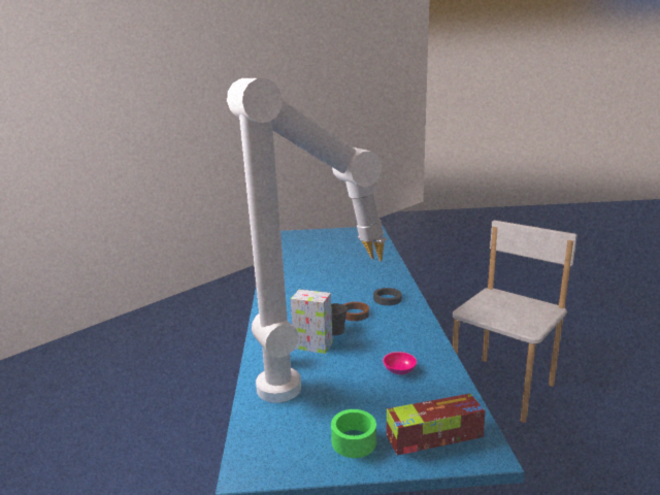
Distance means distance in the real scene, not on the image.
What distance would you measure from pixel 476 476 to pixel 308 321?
1.967ft

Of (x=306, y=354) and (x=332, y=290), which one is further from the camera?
(x=332, y=290)

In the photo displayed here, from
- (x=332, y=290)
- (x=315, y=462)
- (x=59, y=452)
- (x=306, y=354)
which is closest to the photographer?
(x=315, y=462)

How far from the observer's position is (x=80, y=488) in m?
2.08

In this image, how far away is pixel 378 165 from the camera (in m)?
1.18

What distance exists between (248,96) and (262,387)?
0.69 metres

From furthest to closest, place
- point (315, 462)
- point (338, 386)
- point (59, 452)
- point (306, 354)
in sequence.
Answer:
point (59, 452)
point (306, 354)
point (338, 386)
point (315, 462)

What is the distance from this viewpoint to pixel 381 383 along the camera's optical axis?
126.8cm

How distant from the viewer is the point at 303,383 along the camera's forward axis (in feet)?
4.20

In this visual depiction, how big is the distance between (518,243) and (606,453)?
1.03 meters

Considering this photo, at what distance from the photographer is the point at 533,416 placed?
7.915 feet

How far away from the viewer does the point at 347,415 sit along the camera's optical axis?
1.09 m

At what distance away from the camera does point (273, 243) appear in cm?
109.6

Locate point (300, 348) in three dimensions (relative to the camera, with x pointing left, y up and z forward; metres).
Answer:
(0.086, -0.293, 1.431)

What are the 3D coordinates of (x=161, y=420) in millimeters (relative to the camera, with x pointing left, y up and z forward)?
(849, -869, 2475)

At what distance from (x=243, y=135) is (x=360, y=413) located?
25.57 inches

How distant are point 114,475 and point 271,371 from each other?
4.604 ft

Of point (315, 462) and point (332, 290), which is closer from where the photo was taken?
point (315, 462)

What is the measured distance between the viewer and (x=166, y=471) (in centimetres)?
214.7

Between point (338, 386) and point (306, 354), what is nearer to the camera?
point (338, 386)

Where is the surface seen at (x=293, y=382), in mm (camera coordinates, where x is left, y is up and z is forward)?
(91, -335, 1225)

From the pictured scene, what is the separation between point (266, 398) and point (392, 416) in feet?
1.09

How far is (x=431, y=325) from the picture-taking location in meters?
1.55
